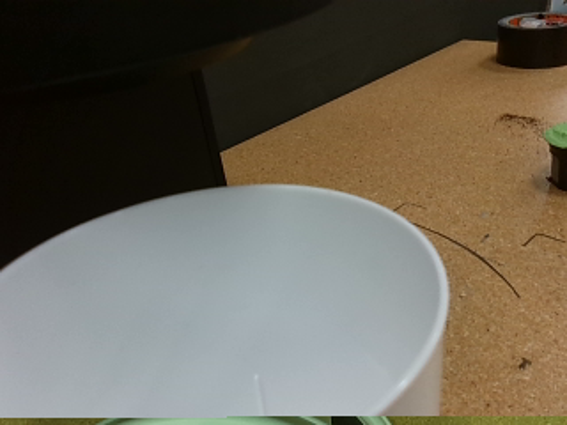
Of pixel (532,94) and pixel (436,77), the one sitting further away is pixel (436,77).
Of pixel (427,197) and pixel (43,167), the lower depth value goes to pixel (43,167).
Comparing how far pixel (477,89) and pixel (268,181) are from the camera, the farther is pixel (477,89).
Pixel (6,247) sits 18.2 centimeters from the camera.
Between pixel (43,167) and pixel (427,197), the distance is 31.6 centimeters.
